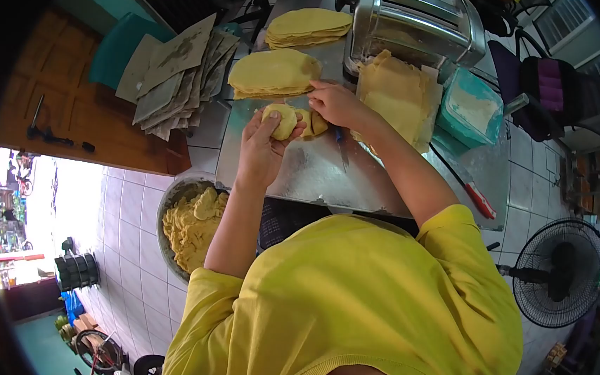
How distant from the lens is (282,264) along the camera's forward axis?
23.1 cm

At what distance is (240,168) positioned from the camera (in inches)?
11.62

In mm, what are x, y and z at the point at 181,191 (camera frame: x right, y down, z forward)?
(-440, 10, 712)

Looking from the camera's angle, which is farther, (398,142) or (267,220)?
(267,220)

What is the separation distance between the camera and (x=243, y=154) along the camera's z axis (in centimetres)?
29.1

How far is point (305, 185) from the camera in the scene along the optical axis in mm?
423

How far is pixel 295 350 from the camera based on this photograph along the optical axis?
0.456 ft

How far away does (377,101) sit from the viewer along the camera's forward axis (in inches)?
14.28

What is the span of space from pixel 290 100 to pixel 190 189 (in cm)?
52.4

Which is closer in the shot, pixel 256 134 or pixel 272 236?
pixel 256 134

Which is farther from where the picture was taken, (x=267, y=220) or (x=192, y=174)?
(x=192, y=174)

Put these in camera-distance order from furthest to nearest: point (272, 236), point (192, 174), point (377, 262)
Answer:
point (192, 174), point (272, 236), point (377, 262)

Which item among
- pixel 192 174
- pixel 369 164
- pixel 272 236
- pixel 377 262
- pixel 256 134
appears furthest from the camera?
pixel 192 174

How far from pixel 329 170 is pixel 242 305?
302 mm

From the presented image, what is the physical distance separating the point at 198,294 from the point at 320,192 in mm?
285

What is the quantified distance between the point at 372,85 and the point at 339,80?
0.109 metres

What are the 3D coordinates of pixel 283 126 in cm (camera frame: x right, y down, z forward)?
(-2.3, -8.7, 29.8)

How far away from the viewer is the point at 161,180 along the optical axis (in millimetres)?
1173

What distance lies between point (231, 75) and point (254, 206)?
0.316 metres

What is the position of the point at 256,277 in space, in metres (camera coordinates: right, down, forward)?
(-0.050, 0.099, 0.223)

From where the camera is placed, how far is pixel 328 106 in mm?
339

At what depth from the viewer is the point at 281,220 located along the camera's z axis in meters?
0.520

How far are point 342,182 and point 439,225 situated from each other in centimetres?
20.8
